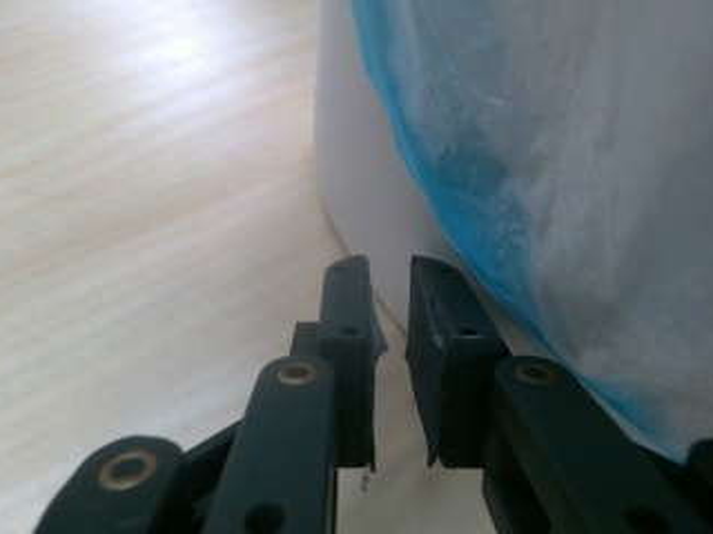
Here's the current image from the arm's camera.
How far from the surface at (32, 101) is the surface at (413, 495), in millimeters? Return JSON.
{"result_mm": 184}
Give the depth of the surface at (676, 479) relative to the camera. Use millimeters. Return JSON.
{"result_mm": 62}
From the camera's point of view, which is nearer: the surface at (223, 234) or the surface at (417, 265)? Return JSON.
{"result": "surface at (417, 265)"}
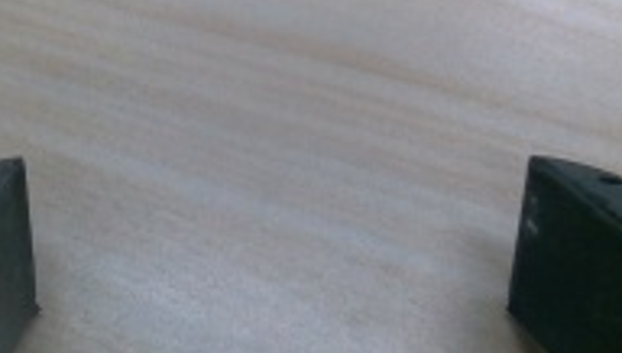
How far from the surface at (257, 289) is the surface at (8, 63), in millimeters? Return JSON.
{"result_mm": 64}
Give the depth of the surface at (396, 153) relative to the camera. Use millimeters. Return JSON.
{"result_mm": 127}
From the camera's point of view, which is nearer: the surface at (205, 82) or the surface at (59, 289)? Return JSON.
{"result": "surface at (59, 289)"}
